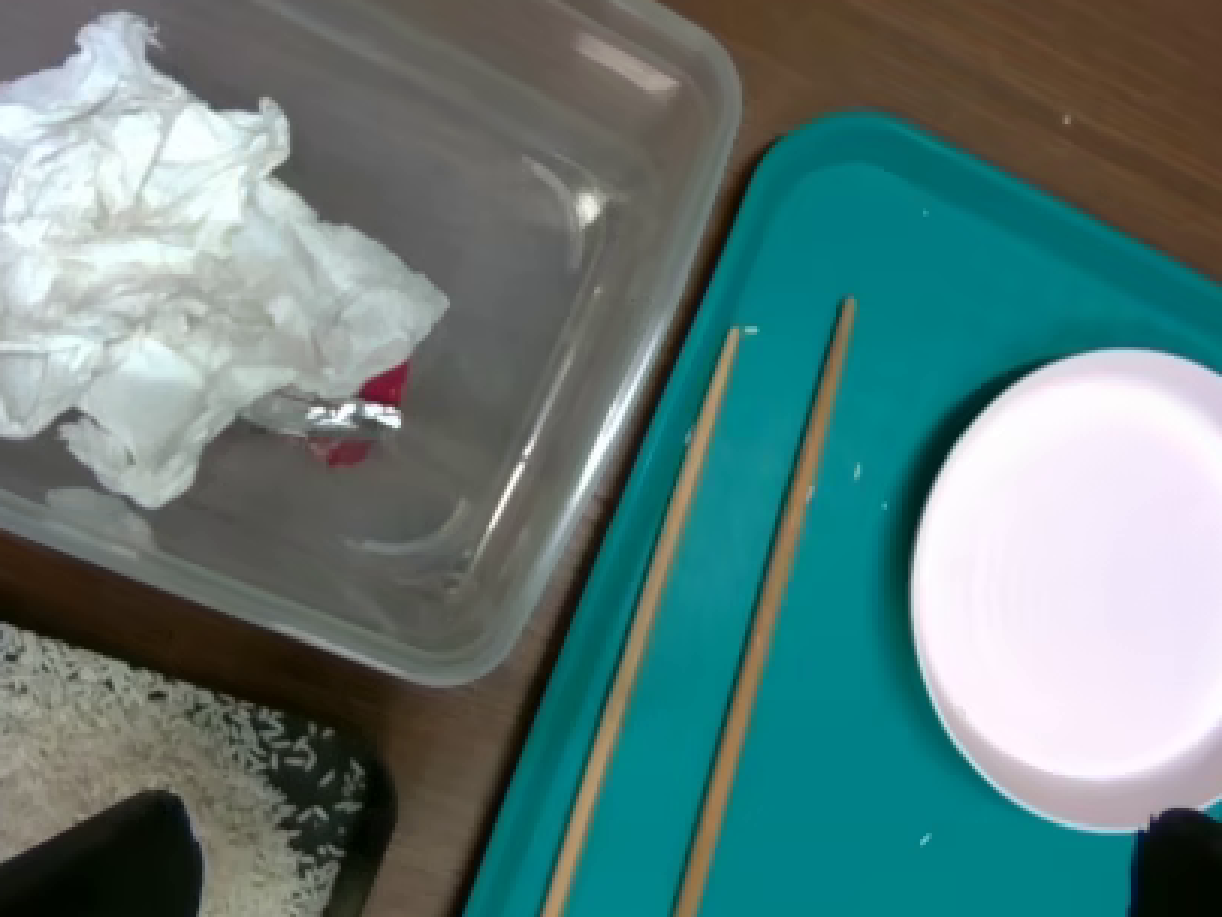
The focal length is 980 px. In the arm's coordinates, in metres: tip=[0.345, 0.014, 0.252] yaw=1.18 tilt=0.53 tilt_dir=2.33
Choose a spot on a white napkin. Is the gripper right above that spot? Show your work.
White napkin: pixel (161, 297)
Where the gripper would land: (500, 618)
Error right in the picture ≈ -0.096 m
Error up in the picture ≈ 0.092 m
Picture right, in the arm's axes = (cos(yaw), sin(yaw)) = (cos(1.18), sin(1.18)) = (0.381, 0.925)
Picture up, in the arm's axes = (-sin(yaw), cos(yaw)) = (-0.925, 0.381)
Move = error right × picture right + error up × picture up = -0.096 × (0.381, 0.925) + 0.092 × (-0.925, 0.381) = (-0.122, -0.054) m
New position = tip + move = (0.345, 0.014) + (-0.122, -0.054) = (0.223, -0.040) m
Length of the move = √((-0.122)² + (-0.054)²) = 0.133 m
Lined up (within 0.02 m)? 0.133 ≥ 0.02, so no
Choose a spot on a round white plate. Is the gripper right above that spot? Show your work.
Round white plate: pixel (1120, 589)
Where the gripper would land: (500, 618)
Error right in the picture ≈ 0.248 m
Error up in the picture ≈ 0.007 m
Picture right, in the arm's axes = (cos(yaw), sin(yaw)) = (cos(1.18), sin(1.18)) = (0.381, 0.925)
Picture up, in the arm's axes = (-sin(yaw), cos(yaw)) = (-0.925, 0.381)
Move = error right × picture right + error up × picture up = 0.248 × (0.381, 0.925) + 0.007 × (-0.925, 0.381) = (0.088, 0.232) m
New position = tip + move = (0.345, 0.014) + (0.088, 0.232) = (0.433, 0.246) m
Length of the move = √(0.088² + 0.232²) = 0.248 m
Lined up (within 0.02 m)? 0.248 ≥ 0.02, so no
